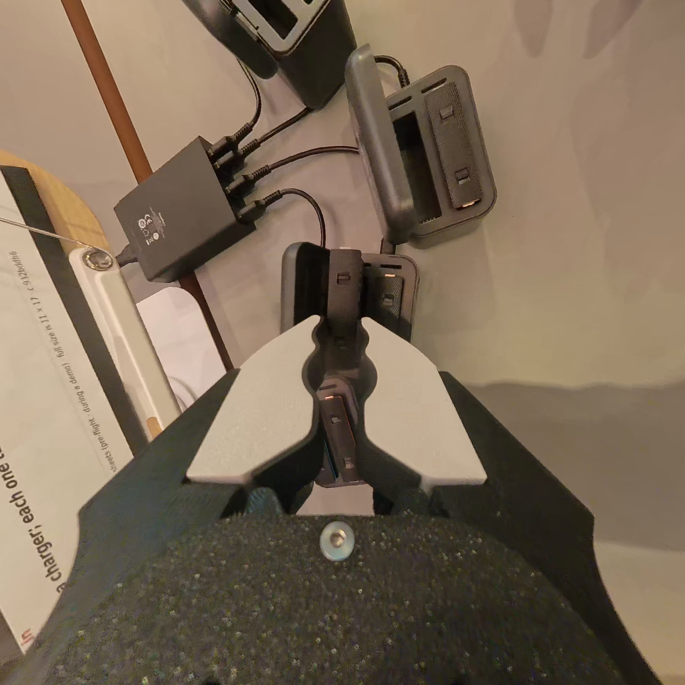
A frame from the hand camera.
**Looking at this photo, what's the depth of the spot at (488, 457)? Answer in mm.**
Approx. 68 millimeters.

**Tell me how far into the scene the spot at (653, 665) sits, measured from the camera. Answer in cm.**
Approx. 20.4 centimeters.

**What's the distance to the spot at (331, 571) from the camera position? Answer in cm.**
Approx. 4.5 centimeters.

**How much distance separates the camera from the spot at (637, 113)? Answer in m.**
Approx. 0.162 meters.

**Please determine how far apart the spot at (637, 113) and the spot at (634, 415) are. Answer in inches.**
Approx. 7.0 inches.

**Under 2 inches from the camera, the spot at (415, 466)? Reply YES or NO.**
NO.

